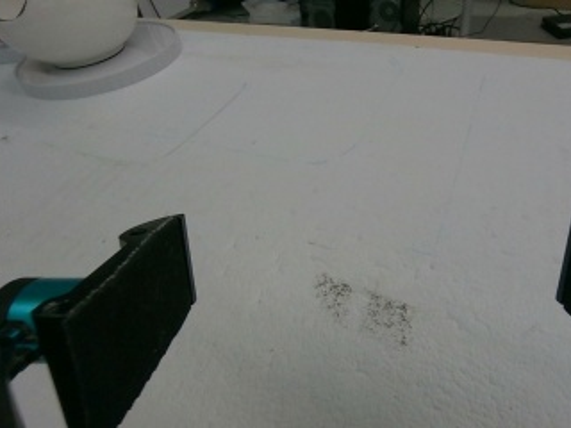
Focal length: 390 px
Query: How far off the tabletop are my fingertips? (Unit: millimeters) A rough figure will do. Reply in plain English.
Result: The fingertips are 80 mm off the tabletop.
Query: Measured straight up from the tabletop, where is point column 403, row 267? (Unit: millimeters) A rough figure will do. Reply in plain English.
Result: Point column 403, row 267 is 0 mm above the tabletop.
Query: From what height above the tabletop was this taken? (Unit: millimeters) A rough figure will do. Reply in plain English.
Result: The camera is 165 mm above the tabletop.
